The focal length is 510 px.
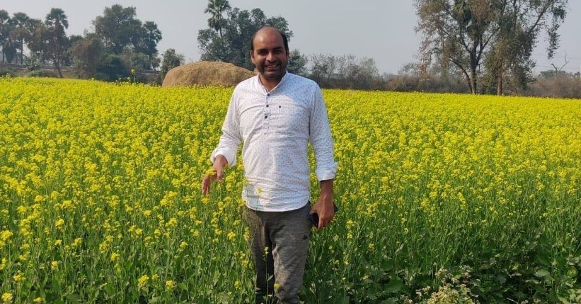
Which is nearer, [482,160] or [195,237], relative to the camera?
[195,237]

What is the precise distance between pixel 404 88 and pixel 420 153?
27.2m

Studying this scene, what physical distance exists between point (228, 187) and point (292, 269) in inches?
33.7

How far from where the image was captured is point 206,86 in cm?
1814

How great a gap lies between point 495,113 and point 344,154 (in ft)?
30.1

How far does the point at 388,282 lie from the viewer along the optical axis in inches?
132

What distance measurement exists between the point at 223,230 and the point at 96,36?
7266 centimetres

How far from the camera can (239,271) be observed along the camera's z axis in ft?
9.16

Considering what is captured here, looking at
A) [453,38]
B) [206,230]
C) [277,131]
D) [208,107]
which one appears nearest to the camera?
[277,131]

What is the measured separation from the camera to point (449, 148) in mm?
6164

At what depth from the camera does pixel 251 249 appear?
2656 millimetres

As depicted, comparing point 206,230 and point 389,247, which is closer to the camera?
point 206,230

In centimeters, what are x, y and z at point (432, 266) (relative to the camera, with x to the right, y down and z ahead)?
(93, 75, 334)

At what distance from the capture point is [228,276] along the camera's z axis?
2.66m

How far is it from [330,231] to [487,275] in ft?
3.82

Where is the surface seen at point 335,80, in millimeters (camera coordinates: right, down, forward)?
(2954, -4711, 33688)

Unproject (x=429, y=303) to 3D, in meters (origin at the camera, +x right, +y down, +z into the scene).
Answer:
(0.76, 0.83, 2.81)

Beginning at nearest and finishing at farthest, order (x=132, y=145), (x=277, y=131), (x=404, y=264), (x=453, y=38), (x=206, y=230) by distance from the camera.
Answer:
(x=277, y=131)
(x=206, y=230)
(x=404, y=264)
(x=132, y=145)
(x=453, y=38)

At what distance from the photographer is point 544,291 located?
11.3 feet

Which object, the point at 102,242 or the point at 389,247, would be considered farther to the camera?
the point at 389,247

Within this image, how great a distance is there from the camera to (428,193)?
4.41 m

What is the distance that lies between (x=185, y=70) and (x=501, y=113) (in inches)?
460

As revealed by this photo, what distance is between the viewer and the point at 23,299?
8.42ft
